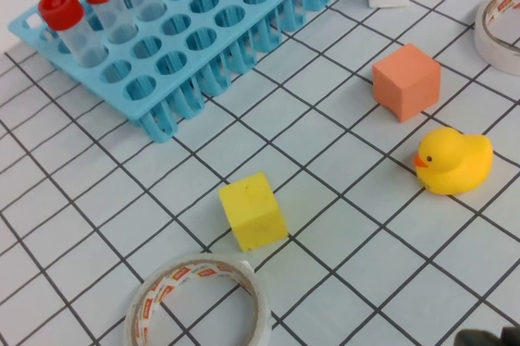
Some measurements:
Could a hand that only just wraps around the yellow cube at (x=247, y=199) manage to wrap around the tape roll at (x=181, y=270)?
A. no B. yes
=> A. no
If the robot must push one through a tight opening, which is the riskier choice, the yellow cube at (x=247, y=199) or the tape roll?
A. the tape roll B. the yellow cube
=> A. the tape roll
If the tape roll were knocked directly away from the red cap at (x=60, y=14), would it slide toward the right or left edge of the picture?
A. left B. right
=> B. right
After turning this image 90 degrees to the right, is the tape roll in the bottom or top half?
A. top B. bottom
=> A. top
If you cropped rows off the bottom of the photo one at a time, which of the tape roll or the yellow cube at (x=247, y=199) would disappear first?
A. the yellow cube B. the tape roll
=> B. the tape roll
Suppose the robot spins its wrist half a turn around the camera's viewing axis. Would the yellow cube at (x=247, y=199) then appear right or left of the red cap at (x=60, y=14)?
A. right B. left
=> B. left
